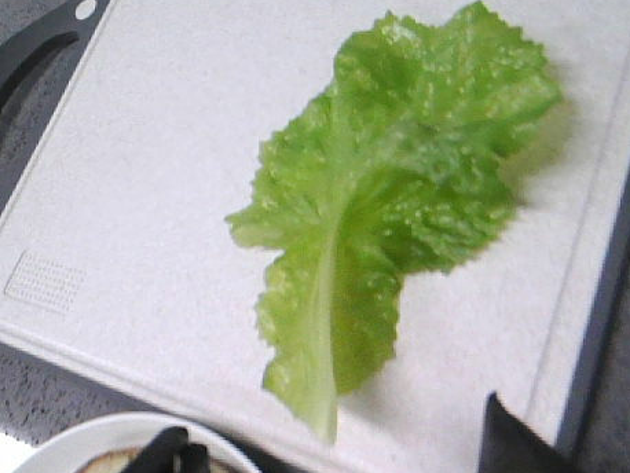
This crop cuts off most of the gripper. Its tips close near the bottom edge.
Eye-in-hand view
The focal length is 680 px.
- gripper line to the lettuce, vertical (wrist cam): 1.9 centimeters up
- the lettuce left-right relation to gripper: right
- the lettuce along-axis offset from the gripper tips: 14.1 centimeters
